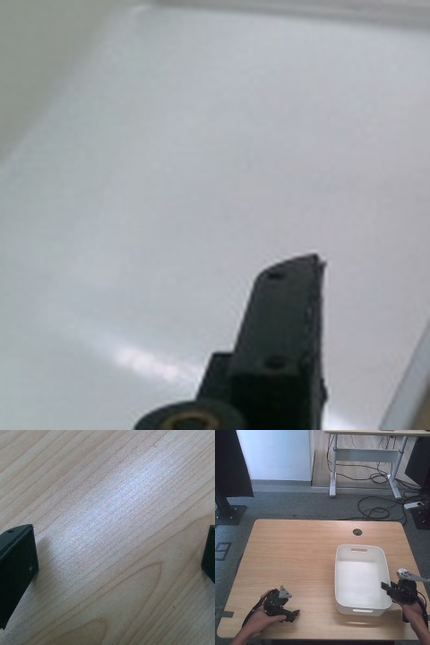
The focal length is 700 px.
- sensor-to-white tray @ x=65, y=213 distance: 23.8 centimeters
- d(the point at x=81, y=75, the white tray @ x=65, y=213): 6.7 centimeters
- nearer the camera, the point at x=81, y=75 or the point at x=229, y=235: the point at x=229, y=235
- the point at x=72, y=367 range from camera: 19.9 centimeters
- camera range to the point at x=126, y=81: 27.2 centimeters
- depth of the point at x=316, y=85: 24.1 centimeters
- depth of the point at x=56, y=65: 27.7 centimeters
